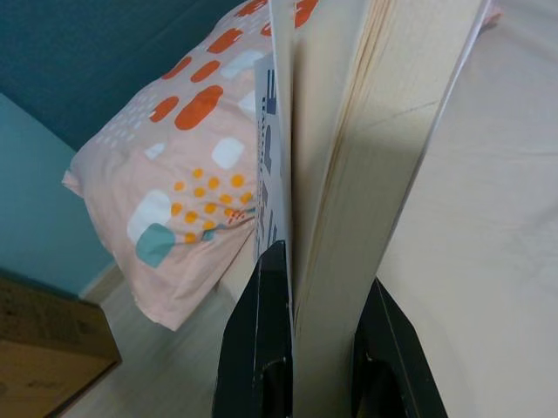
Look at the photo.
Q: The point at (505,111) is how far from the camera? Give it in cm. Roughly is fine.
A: Estimated at 44cm.
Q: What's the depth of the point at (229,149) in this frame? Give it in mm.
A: 429mm, roughly.
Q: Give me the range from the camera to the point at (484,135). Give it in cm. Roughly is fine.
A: Approximately 43cm.
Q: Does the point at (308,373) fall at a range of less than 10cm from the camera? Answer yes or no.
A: Yes
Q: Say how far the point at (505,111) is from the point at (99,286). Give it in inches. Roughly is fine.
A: Roughly 41in in a straight line.
